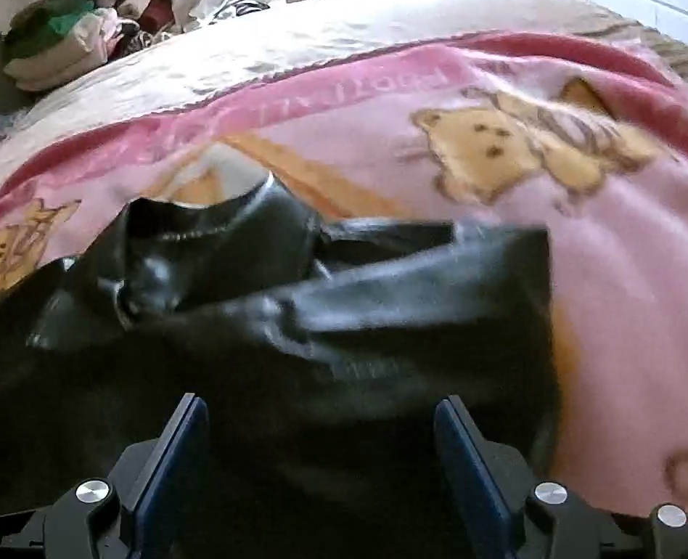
<question>Estimate the camera's range to the point at (237, 372). [m] Reply in plain English.</question>
<answer>In camera coordinates, the point at (237, 372) has a depth of 0.185m.</answer>
<question>Give the depth of the point at (541, 515) relative to the camera. [m] Reply in plain English.</question>
<answer>Along the camera's viewing axis, the point at (541, 515) is 0.067m out.</answer>
<question>Depth comparison between the point at (435, 215) and the point at (663, 435): which is farther? Reply in plain English.</question>
<answer>Between the point at (663, 435) and the point at (435, 215), the one that lies farther from the camera is the point at (435, 215).</answer>
<question>Let me know the depth of the point at (238, 141). [m] Reply in plain English.</question>
<answer>The distance from the camera to the point at (238, 141) is 0.447m.</answer>
<question>what is distance of the point at (247, 39) to the camera
[m] Reply in plain English.</question>
<answer>The depth of the point at (247, 39) is 0.978m.</answer>
<question>What's the depth of the point at (224, 526) in this frame? [m] Reply in plain English.</question>
<answer>The depth of the point at (224, 526) is 0.152m.</answer>
<question>How far apart, point to point, are the point at (663, 435) and the point at (247, 39)? [m] Reply in plain English.</question>
<answer>The point at (247, 39) lies at a distance from the point at (663, 435) of about 1.128m.</answer>
